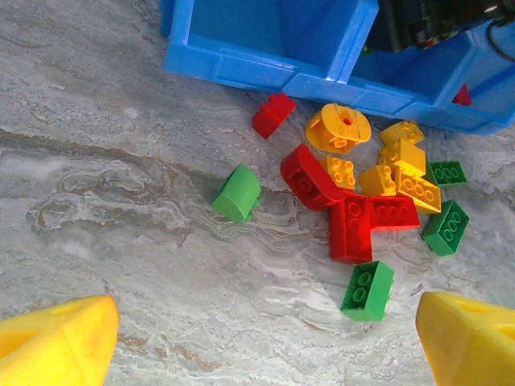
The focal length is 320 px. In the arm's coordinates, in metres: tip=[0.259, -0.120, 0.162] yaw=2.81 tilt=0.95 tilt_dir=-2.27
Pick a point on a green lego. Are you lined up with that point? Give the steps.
Green lego: pixel (367, 295)
Going straight down, the gripper lands at: (169, 324)
Offset right in the image ≈ 0.158 m
Offset up in the image ≈ 0.024 m
Image right, in the arm's axes = (cos(yaw), sin(yaw)) = (cos(2.81), sin(2.81)) = (-0.946, 0.326)
Image up, in the arm's axes = (-sin(yaw), cos(yaw)) = (-0.326, -0.946)
Move = offset right × image right + offset up × image up = 0.158 × (-0.946, 0.326) + 0.024 × (-0.326, -0.946) = (-0.157, 0.029) m
New position = tip + move = (0.259, -0.120) + (-0.157, 0.029) = (0.102, -0.091) m
Length of the move = √((-0.157)² + 0.029²) = 0.160 m
Lined up (within 0.02 m)? 0.160 ≥ 0.02, so no
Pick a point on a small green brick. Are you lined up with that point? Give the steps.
Small green brick: pixel (442, 173)
Going straight down, the gripper lands at: (169, 324)
Offset right in the image ≈ 0.303 m
Offset up in the image ≈ 0.172 m
Image right, in the arm's axes = (cos(yaw), sin(yaw)) = (cos(2.81), sin(2.81)) = (-0.946, 0.326)
Image up, in the arm's axes = (-sin(yaw), cos(yaw)) = (-0.326, -0.946)
Move = offset right × image right + offset up × image up = 0.303 × (-0.946, 0.326) + 0.172 × (-0.326, -0.946) = (-0.343, -0.064) m
New position = tip + move = (0.259, -0.120) + (-0.343, -0.064) = (-0.084, -0.184) m
Length of the move = √((-0.343)² + (-0.064)²) = 0.349 m
Lined up (within 0.02 m)? 0.349 ≥ 0.02, so no
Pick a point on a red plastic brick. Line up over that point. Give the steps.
Red plastic brick: pixel (274, 112)
Going straight down, the gripper lands at: (169, 324)
Offset right in the image ≈ 0.066 m
Offset up in the image ≈ 0.177 m
Image right, in the arm's axes = (cos(yaw), sin(yaw)) = (cos(2.81), sin(2.81)) = (-0.946, 0.326)
Image up, in the arm's axes = (-sin(yaw), cos(yaw)) = (-0.326, -0.946)
Move = offset right × image right + offset up × image up = 0.066 × (-0.946, 0.326) + 0.177 × (-0.326, -0.946) = (-0.120, -0.146) m
New position = tip + move = (0.259, -0.120) + (-0.120, -0.146) = (0.139, -0.266) m
Length of the move = √((-0.120)² + (-0.146)²) = 0.189 m
Lined up before the move (within 0.02 m)? 0.189 ≥ 0.02, so no
